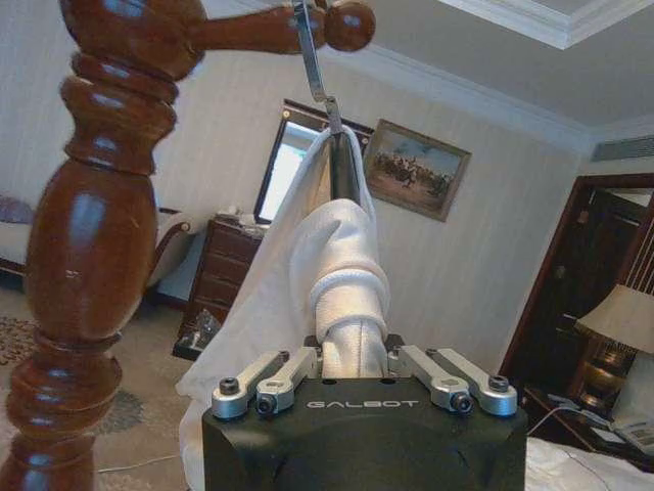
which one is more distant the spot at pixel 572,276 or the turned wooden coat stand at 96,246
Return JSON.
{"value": "spot at pixel 572,276"}
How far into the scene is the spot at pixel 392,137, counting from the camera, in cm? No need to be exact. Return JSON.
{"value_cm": 327}
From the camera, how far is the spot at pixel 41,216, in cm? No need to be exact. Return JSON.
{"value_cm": 27}
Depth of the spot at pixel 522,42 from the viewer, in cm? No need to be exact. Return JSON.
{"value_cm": 238}
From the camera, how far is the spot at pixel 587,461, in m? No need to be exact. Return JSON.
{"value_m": 1.52}
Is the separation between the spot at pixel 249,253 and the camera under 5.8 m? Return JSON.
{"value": true}
